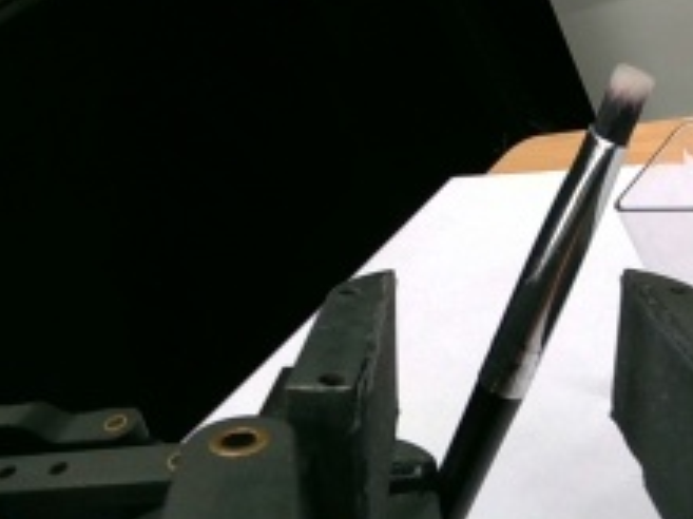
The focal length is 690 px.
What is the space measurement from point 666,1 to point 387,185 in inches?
28.15

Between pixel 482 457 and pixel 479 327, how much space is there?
1.054ft

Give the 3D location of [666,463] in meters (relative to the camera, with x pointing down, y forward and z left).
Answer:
(0.025, 0.079, -0.040)

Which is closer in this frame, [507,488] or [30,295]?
[507,488]

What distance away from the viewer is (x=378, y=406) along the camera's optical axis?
83 mm

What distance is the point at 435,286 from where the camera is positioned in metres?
0.497

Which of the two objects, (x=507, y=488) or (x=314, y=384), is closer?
(x=314, y=384)

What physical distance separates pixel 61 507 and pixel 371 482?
7.8cm

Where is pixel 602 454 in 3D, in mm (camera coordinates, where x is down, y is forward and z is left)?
(86, 287, -113)

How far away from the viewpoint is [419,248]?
562 millimetres

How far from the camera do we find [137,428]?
0.144 metres

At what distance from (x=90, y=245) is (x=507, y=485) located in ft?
3.541

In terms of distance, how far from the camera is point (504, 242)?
1.609 ft

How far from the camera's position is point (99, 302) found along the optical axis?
1.262 m

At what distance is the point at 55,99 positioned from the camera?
121.8 cm

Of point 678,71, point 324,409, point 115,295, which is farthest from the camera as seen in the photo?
point 678,71

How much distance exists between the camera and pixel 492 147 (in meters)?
1.694

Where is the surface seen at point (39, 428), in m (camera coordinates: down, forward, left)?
(0.034, 0.145, 0.060)

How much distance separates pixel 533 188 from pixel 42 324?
954 mm

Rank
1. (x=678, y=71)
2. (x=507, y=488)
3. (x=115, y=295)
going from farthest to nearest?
(x=678, y=71) → (x=115, y=295) → (x=507, y=488)

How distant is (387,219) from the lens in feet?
5.130

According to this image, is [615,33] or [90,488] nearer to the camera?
[90,488]

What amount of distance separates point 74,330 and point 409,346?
3.081ft
